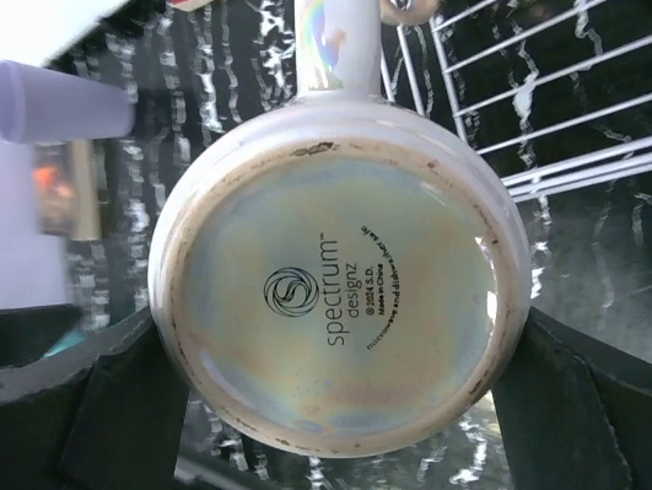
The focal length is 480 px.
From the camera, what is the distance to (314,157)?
0.290ft

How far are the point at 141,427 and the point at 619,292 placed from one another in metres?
0.28

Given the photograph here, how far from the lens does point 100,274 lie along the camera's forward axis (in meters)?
0.70

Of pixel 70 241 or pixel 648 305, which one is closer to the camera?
pixel 648 305

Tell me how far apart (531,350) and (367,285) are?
4.0 centimetres

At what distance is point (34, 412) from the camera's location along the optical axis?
0.221 ft

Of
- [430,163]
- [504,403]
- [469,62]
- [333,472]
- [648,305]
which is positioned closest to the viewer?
[430,163]

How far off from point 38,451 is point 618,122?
1.016 ft

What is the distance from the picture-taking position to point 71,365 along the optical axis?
0.09m

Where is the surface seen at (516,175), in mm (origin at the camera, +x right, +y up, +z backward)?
(127, 47, -312)

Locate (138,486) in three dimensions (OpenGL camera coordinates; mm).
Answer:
(-38, -49, -99)

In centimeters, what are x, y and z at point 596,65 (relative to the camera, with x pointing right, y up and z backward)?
(16.1, 10.7, -27.4)

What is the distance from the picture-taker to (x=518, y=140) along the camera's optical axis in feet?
1.01

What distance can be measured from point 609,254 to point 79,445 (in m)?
0.30

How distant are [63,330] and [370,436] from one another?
301 millimetres

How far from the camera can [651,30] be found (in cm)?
25.4

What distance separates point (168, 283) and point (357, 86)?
0.198 ft

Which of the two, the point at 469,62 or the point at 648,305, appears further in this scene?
the point at 469,62

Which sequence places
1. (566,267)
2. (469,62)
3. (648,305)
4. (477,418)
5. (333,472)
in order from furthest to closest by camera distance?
(333,472)
(477,418)
(469,62)
(566,267)
(648,305)

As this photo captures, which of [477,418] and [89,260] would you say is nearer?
[477,418]

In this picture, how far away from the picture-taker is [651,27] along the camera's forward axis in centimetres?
25.4

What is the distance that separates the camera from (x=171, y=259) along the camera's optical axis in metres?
0.10

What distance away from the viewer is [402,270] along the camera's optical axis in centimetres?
9.7
